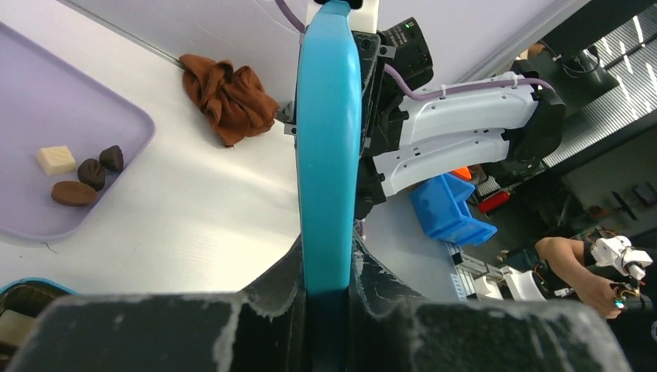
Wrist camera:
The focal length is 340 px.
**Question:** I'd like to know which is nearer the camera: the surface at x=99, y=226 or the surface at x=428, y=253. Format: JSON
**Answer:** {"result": "surface at x=99, y=226"}

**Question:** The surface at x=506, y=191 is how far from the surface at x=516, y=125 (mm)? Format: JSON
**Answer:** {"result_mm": 3676}

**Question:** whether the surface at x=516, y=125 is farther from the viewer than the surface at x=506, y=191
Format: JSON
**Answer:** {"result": false}

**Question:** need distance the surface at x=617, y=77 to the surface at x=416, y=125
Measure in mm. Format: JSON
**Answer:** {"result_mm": 4741}

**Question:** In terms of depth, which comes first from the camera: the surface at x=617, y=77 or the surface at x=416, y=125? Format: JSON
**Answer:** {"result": "surface at x=416, y=125"}

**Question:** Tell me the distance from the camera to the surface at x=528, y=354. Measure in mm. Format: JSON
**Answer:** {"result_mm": 30}

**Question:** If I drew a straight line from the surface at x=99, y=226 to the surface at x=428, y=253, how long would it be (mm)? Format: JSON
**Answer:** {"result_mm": 665}

